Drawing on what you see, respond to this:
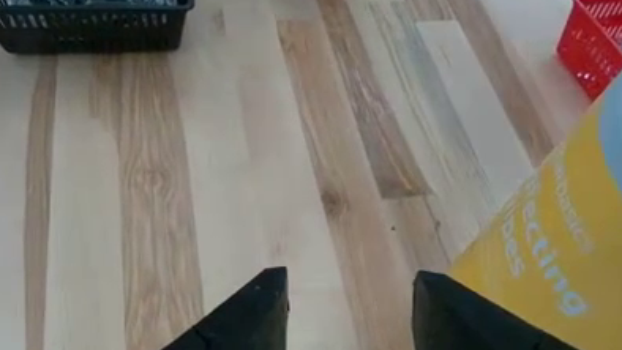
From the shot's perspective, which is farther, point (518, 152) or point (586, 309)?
point (518, 152)

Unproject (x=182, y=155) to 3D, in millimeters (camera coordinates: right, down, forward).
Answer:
(-91, -14, 361)

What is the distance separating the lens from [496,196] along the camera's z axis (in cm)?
38.3

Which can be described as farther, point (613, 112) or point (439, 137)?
point (439, 137)

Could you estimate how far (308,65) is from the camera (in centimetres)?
43.0

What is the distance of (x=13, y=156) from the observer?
34.0cm

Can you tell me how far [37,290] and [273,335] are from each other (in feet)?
0.872

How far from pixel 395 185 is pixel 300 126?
84 mm

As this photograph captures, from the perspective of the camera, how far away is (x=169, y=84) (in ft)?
1.297

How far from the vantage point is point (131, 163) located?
0.351 meters

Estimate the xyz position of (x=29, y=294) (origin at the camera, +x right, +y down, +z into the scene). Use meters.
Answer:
(-0.164, 0.069, 0.291)

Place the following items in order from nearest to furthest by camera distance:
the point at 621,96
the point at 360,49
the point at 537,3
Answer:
1. the point at 621,96
2. the point at 360,49
3. the point at 537,3

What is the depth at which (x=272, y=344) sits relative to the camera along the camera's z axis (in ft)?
0.262

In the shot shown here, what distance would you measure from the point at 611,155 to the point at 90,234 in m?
0.284

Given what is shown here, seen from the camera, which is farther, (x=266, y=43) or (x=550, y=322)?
(x=266, y=43)

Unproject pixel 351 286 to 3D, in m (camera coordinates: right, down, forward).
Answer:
(0.026, 0.071, 0.325)

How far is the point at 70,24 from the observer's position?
367 millimetres

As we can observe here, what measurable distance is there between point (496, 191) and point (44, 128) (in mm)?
330

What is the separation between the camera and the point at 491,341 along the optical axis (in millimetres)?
71

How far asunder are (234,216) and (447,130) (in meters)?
0.187

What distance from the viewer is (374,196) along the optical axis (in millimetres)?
367

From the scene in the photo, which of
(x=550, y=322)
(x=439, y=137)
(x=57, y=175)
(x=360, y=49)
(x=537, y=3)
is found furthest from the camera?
(x=537, y=3)

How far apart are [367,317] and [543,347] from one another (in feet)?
0.834
